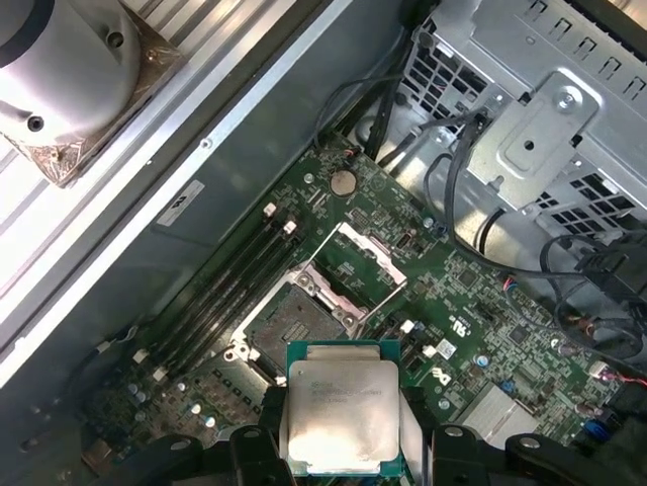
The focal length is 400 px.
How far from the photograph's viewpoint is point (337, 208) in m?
0.320

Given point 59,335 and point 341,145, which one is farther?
point 341,145

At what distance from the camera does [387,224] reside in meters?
0.319

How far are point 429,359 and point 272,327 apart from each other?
0.405 ft

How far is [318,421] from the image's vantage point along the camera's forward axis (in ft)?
0.506

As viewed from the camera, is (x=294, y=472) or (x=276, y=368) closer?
(x=294, y=472)

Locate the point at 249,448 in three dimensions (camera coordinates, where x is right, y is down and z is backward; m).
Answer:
(-0.018, 0.051, -0.102)

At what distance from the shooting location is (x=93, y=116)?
0.329m

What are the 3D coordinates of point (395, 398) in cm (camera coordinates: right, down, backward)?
(2.9, 5.8, -15.5)

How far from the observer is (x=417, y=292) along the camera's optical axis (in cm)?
31.4

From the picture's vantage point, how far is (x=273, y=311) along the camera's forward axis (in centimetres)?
31.3

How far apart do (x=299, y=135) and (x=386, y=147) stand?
0.088 meters

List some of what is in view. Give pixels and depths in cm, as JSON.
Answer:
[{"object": "cpu cover", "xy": [366, 261], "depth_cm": 31.7}]

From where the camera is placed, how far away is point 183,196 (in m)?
0.208

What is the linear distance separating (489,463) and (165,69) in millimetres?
366

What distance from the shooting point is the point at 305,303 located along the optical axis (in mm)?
312

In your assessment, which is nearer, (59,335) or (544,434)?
(59,335)

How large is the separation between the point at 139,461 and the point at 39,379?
0.582ft
